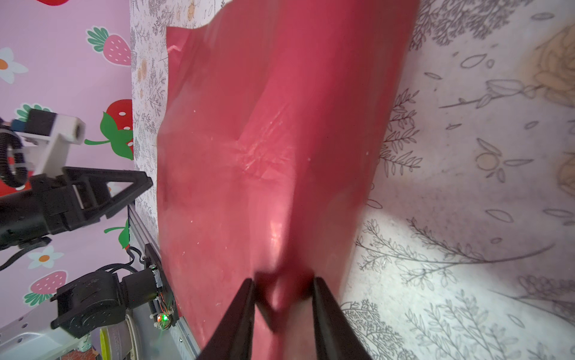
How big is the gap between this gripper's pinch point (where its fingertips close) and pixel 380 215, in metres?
0.075

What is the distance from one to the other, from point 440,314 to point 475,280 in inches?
1.07

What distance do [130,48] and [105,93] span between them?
0.444 feet

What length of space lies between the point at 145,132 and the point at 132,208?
0.280 meters

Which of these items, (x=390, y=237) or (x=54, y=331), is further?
(x=54, y=331)

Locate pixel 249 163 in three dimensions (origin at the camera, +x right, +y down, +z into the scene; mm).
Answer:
(-15, -5, 87)

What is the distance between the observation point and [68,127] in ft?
0.852

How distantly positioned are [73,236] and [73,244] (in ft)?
0.088

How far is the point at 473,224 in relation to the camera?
99 mm

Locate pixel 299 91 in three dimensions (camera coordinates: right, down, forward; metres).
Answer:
(0.005, -0.028, 0.072)

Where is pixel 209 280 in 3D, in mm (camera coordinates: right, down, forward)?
(-49, 63, 130)

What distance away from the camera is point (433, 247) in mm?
111

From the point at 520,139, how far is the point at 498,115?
1.3 cm

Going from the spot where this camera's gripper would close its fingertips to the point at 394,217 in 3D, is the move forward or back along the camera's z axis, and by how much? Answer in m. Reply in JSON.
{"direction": "forward", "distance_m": 0.028}

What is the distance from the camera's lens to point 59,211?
0.221 m

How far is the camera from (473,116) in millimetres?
96

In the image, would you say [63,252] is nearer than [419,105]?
No

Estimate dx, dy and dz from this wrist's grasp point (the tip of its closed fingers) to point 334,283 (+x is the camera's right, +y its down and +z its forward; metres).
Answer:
(0.030, 0.008, 0.023)

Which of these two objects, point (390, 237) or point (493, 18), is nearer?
point (493, 18)

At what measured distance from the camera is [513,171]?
0.291 ft

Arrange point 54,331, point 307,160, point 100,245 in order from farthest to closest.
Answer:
point 100,245, point 54,331, point 307,160

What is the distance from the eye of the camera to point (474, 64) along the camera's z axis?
9.5 cm

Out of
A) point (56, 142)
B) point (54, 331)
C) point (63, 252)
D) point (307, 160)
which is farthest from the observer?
point (63, 252)

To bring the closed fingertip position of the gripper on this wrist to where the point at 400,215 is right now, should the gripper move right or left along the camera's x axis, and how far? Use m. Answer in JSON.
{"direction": "right", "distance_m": 0.070}

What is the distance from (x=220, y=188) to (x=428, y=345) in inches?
5.69

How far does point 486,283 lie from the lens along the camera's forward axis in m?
0.097

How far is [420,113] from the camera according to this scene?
11.0 cm
